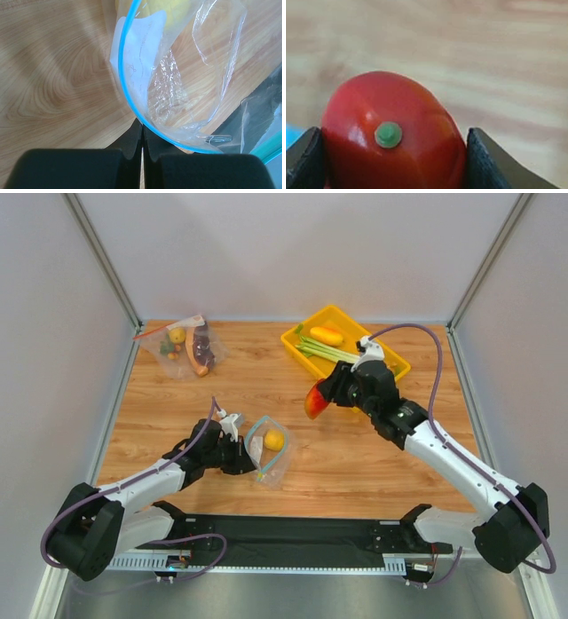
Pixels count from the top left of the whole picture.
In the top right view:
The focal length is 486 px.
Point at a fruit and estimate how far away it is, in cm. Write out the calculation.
Position in the image: (391, 188)
Endpoints: (328, 172), (465, 170)
Span in the image = √((465 − 328)² + (172 − 170)²) = 137 px
True span ≈ 3.9 cm
Distance = focal length × true span / span in the image = 486 × 3.9 / 137 = 13.8 cm
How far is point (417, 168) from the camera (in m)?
0.127
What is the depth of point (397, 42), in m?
0.410
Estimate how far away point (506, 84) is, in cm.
35.8
